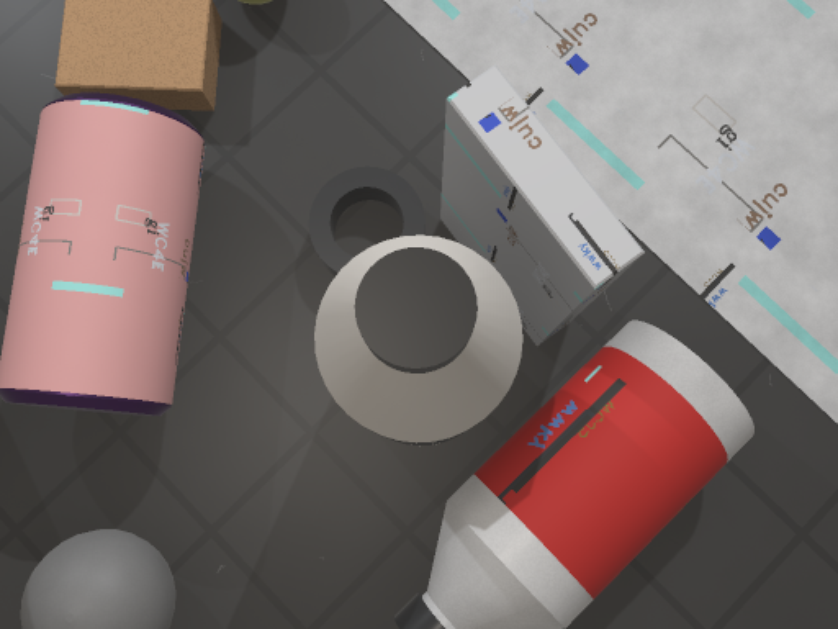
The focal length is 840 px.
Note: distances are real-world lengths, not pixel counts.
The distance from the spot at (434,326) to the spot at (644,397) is 0.13 m.
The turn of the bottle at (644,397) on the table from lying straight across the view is 44°.
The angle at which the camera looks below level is 80°.
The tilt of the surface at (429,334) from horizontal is 0°.
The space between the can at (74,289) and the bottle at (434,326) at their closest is 0.07 m.
